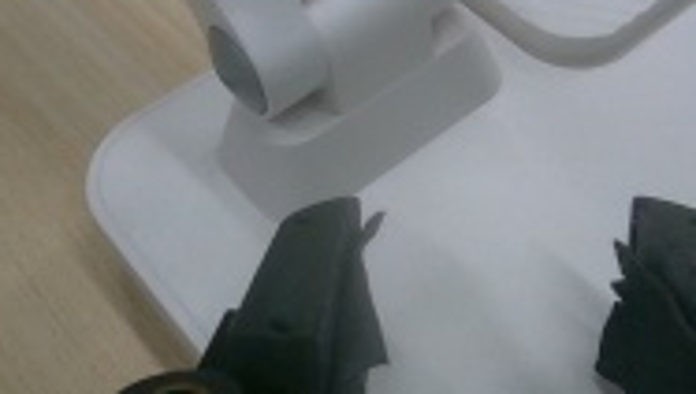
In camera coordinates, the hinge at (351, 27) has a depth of 11 cm.
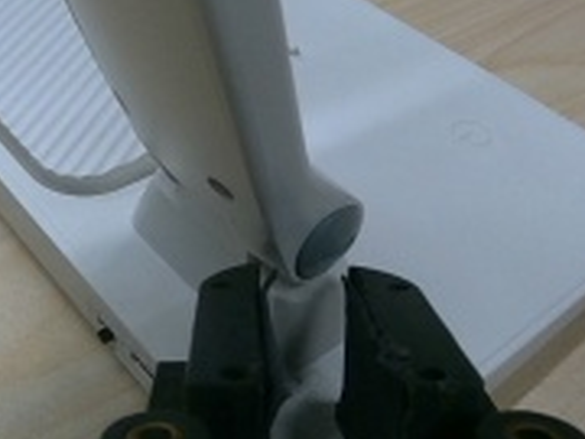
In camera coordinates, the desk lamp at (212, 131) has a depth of 7 cm.
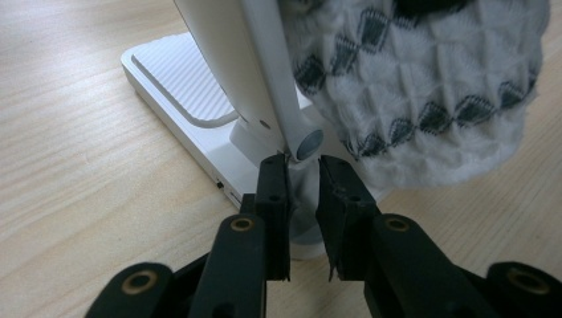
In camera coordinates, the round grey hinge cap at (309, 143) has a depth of 9 cm.
